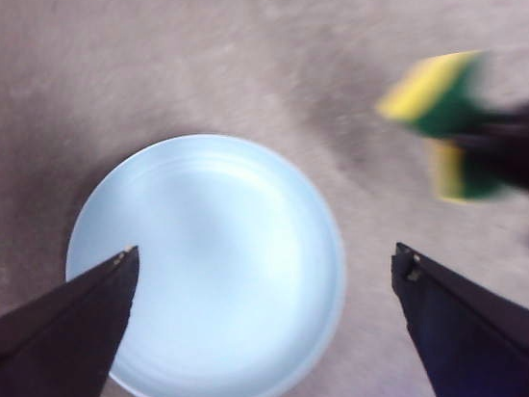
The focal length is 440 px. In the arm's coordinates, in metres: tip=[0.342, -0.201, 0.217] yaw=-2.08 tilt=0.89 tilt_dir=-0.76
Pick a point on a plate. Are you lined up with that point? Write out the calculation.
Plate: at (240, 293)
Where the gripper would land if it went straight down: (181, 345)
Error right in the image ≈ 0.041 m
Error up in the image ≈ 0.038 m
Image right, in the arm's axes = (cos(yaw), sin(yaw)) = (cos(-2.08), sin(-2.08)) = (-0.487, -0.873)
Image up, in the arm's axes = (-sin(yaw), cos(yaw)) = (0.873, -0.487)
Move = error right × image right + error up × image up = 0.041 × (-0.487, -0.873) + 0.038 × (0.873, -0.487) = (0.013, -0.054) m
Goal = tip + move = (0.342, -0.201) + (0.013, -0.054) = (0.355, -0.255) m
Length of the move = √(0.013² + (-0.054)²) = 0.056 m
Lined up (within 0.02 m)? 0.056 ≥ 0.02, so no
